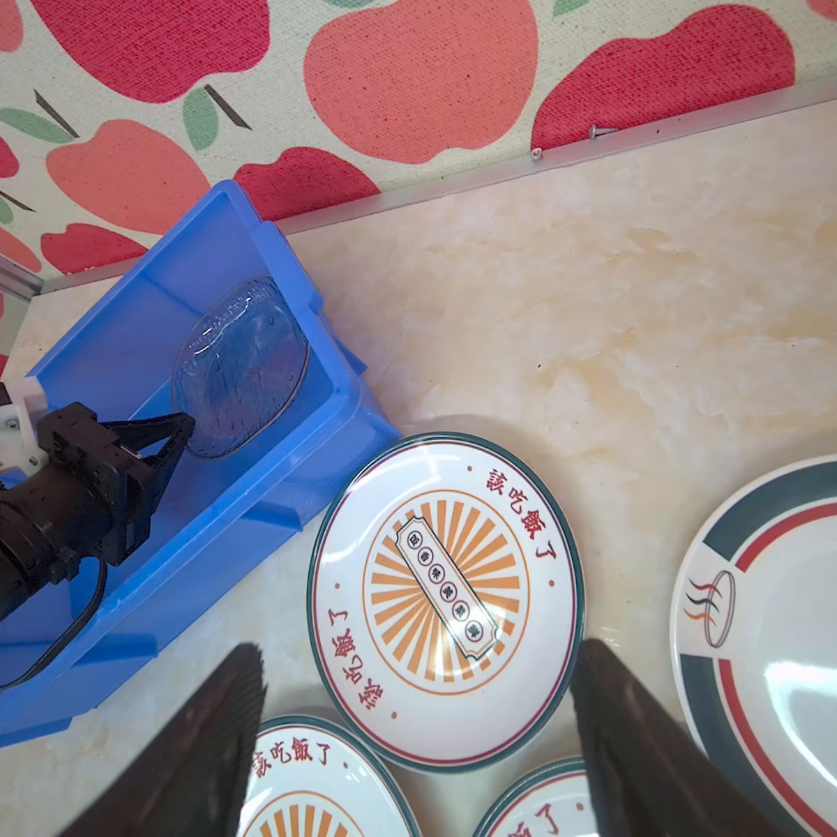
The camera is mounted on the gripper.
- Left/right offset of the blue plastic bin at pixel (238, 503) with respect to the end effector? No need to be exact.
- Left 0.10 m
- Suppose you drive the end effector forward by 0.2 m. Would you still come up short of the blue plastic bin?
- No
